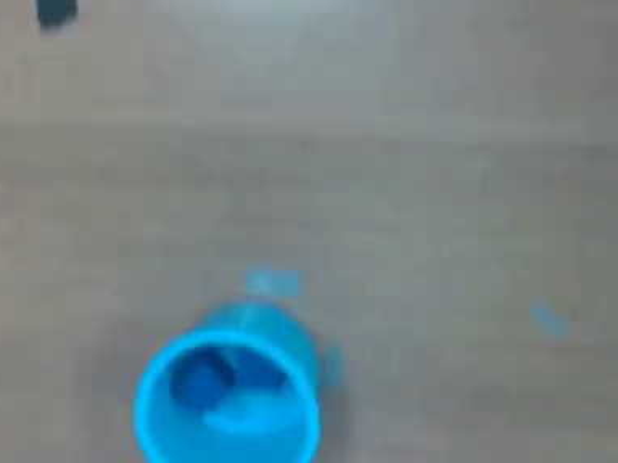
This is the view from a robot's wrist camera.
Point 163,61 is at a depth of 0.553 m.
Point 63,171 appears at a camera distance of 0.578 m.
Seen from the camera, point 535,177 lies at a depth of 0.544 m.
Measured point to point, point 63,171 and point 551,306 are 0.293 m apart.
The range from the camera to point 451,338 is 0.575 m.
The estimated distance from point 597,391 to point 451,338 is 0.089 m.
